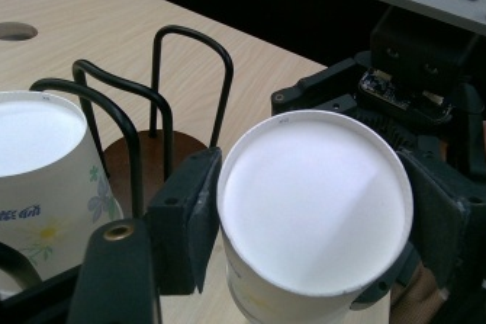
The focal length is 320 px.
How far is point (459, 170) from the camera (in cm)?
14.5
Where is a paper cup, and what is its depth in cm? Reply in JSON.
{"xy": [315, 199], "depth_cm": 8.2}
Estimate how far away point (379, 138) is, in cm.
8.7
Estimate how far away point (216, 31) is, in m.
0.54
